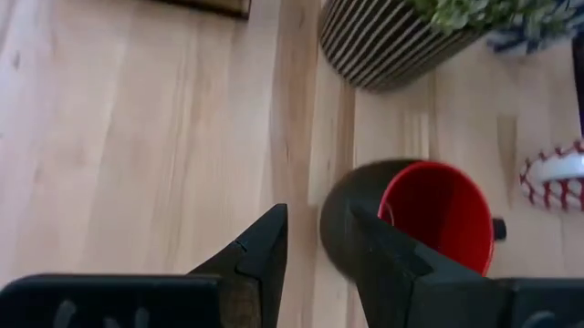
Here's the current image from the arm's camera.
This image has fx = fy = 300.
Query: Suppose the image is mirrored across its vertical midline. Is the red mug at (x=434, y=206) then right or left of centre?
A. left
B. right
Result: A. left
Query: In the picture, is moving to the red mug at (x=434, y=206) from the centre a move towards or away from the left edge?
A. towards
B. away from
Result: B. away from
